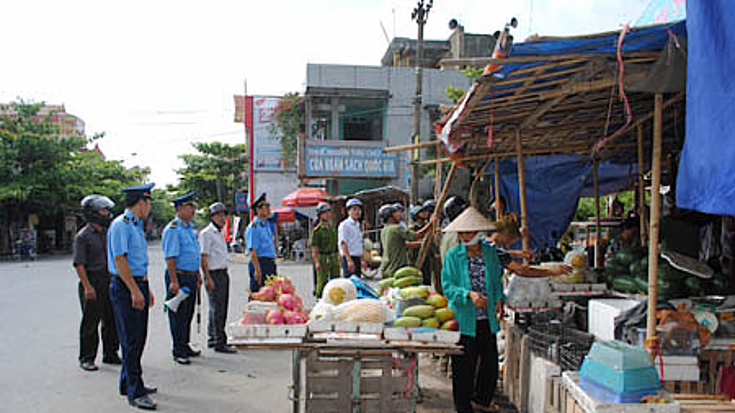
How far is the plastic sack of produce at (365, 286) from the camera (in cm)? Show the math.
Edges: (351, 276), (377, 298)
Physical span ≈ 32.3 cm
Span in the image = √((377 − 351)² + (298 − 276)²) = 34 px
Focal length ≈ 520 px
Distance from the camera = focal length × physical span ÷ span in the image = 520 × 32.3 ÷ 34 = 494.0 cm
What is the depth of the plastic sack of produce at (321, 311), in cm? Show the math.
Edges: (321, 300), (311, 320)
Physical span ≈ 18.0 cm
Span in the image = √((321 − 311)² + (320 − 300)²) = 22 px
Distance from the camera = focal length × physical span ÷ span in the image = 520 × 18.0 ÷ 22 = 425.5 cm
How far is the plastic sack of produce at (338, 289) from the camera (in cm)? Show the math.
Edges: (322, 292), (357, 292)
Physical span ≈ 29.5 cm
Span in the image = 357 − 322 = 35 px
Distance from the camera = focal length × physical span ÷ span in the image = 520 × 29.5 ÷ 35 = 438.3 cm
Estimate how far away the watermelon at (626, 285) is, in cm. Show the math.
Edges: (612, 284), (636, 284)
Physical span ≈ 23.1 cm
Span in the image = 636 − 612 = 24 px
Distance from the camera = focal length × physical span ÷ span in the image = 520 × 23.1 ÷ 24 = 500.5 cm
